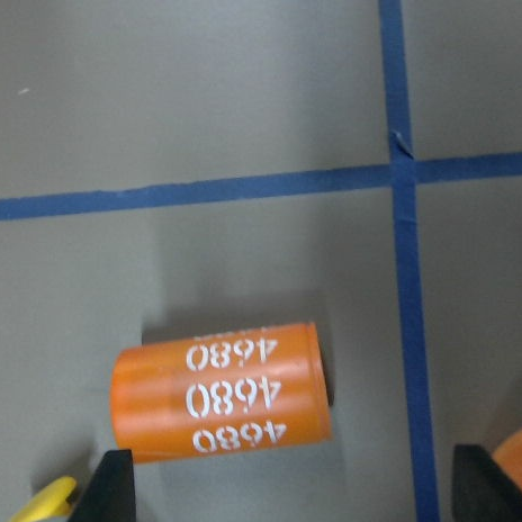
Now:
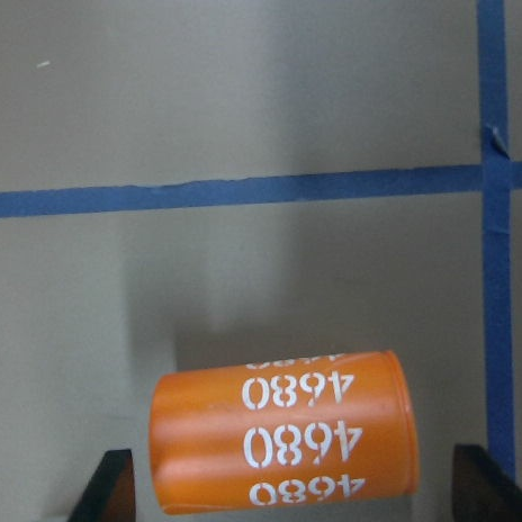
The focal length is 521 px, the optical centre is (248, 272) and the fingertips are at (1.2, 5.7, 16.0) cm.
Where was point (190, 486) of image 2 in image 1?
[144, 435]
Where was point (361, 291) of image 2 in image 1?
[293, 275]
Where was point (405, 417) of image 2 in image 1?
[316, 372]
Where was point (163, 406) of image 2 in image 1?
[123, 372]
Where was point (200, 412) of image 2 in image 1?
[153, 375]
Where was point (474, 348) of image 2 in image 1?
[391, 320]
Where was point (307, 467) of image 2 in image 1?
[238, 415]
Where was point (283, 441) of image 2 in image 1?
[217, 395]
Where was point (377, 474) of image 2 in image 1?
[295, 419]
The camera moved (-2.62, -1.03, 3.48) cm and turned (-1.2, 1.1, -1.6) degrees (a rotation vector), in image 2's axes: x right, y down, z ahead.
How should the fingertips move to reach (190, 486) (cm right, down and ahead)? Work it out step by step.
In image 1: (144, 435)
Lens distortion: small
Corrected for the turn = (144, 435) rotated by (1.2, -1.1, 1.6) degrees = (130, 421)
Shift in y = 421 - 486 = -65 px
Pixels from centre = 421 - 272 = 149 px
Depth = (focal length * move down - pixels from centre * move ahead) / shift = (521 * (-1.03) - 149 * 3.48) / (-65) = (-536.63 - 518.52) / (-65) = -1055.15 / (-65) = 16.2 cm
Right of the camera = (x - centre x) * depth / focal length = (190 - 248) * 16.2 / 521 = -1.8 cm
Down from the camera = (y - centre y) * depth / focal length = (486 - 272) * 16.2 / 521 = 6.7 cm
From the fingertips = (right, down, depth) - fingertips = (-1.8, 6.7, 16.2) - (1.2, 5.7, 16.0) = (-3.0, 1.0, 0.2) cm
Is that point where the fingertips would close? maybe
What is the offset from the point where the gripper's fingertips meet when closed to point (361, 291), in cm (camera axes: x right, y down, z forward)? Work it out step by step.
In image 1: (293, 275)
Lens distortion: small
Corrected for the turn = (293, 275) rotated by (1.2, -1.1, 1.6) degrees = (283, 265)
Shift in x = 283 - 361 = -78 px
Pixels from centre = 283 - 248 = 35 px
Depth = (focal length * move right - pixels from centre * move ahead) / shift = (521 * (-2.62) - 35 * 3.48) / (-78) = (-1365.02 - 121.8) / (-78) = -1486.82 / (-78) = 19.1 cm
Right of the camera = (x - centre x) * depth / focal length = (361 - 248) * 19.1 / 521 = 4.1 cm
Down from the camera = (y - centre y) * depth / focal length = (291 - 272) * 19.1 / 521 = 0.7 cm
From the fingertips = (right, down, depth) - fingertips = (4.1, 0.7, 19.1) - (1.2, 5.7, 16.0) = (2.9, -5.0, 3.1) cm
Is that point where the fingertips would close? no
